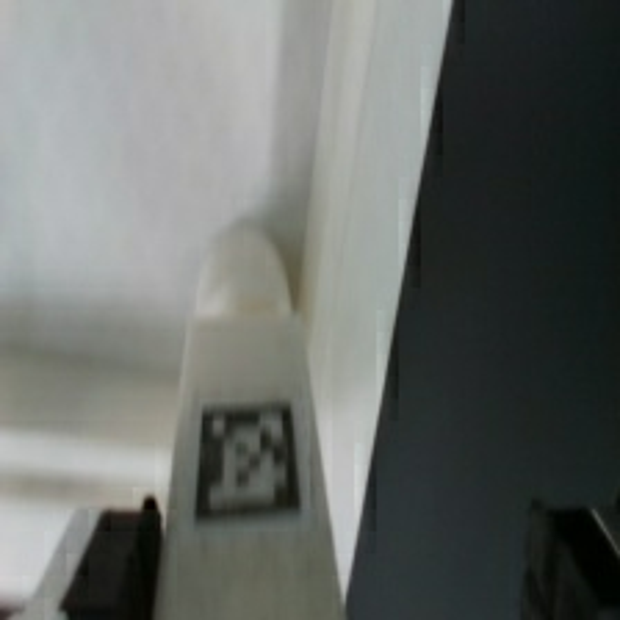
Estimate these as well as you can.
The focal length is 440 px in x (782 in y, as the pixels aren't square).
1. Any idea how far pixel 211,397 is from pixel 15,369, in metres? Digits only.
0.080
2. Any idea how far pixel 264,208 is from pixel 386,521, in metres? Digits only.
0.102
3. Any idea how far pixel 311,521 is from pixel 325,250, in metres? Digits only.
0.057
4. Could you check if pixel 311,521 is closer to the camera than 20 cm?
Yes.
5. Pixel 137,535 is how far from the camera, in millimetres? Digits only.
73
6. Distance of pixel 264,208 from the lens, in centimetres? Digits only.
15.1
